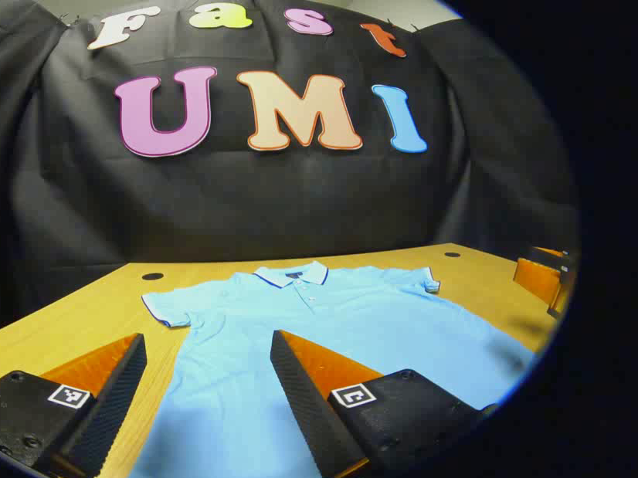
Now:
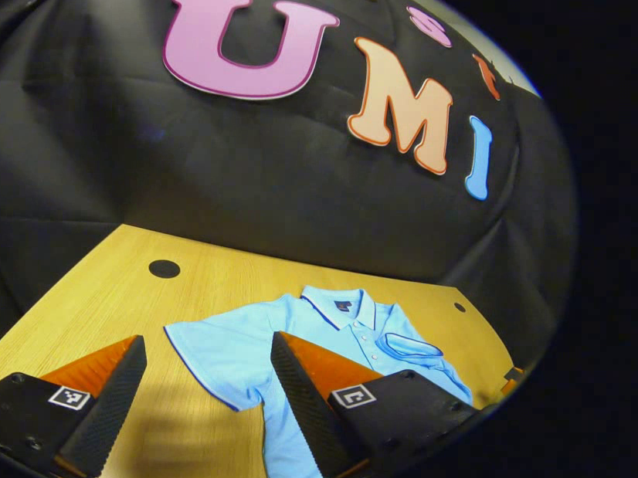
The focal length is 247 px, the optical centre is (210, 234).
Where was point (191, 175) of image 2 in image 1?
[162, 213]
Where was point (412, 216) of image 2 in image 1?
[351, 190]
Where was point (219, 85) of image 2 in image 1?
[159, 150]
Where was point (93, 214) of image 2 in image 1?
[107, 259]
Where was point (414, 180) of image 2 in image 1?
[333, 161]
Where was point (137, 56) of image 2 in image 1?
[108, 143]
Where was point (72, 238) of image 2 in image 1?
[96, 275]
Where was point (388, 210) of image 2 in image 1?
[322, 193]
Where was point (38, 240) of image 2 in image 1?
[73, 281]
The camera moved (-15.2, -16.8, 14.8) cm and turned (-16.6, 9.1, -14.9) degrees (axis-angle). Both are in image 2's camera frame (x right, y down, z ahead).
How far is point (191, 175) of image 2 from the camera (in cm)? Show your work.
Same point in image 1: (162, 213)
Lens distortion: too large to triangulate
Estimated depth ~ 44.1 cm
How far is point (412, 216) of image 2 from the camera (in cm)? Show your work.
Same point in image 1: (351, 190)
Lens distortion: too large to triangulate
Estimated depth ~ 44.8 cm
